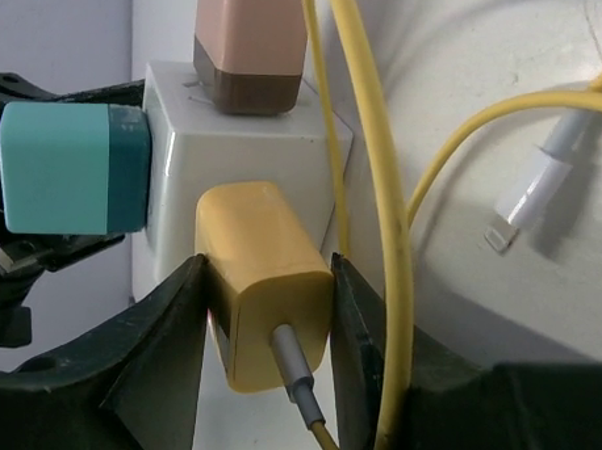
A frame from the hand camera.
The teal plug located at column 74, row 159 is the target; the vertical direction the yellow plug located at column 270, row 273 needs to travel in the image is up.
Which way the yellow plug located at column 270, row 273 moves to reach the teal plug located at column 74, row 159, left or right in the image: left.
